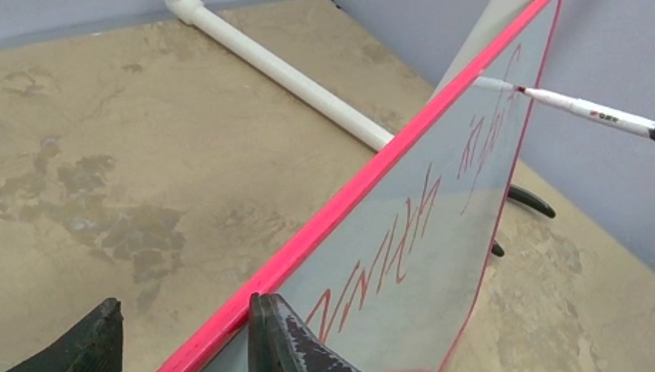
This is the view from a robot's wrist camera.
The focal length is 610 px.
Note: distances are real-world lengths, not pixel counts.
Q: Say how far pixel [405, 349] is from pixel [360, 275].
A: About 142 millimetres.
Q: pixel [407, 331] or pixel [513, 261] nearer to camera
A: Pixel [407, 331].
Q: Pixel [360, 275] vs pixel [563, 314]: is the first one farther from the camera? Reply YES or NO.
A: NO.
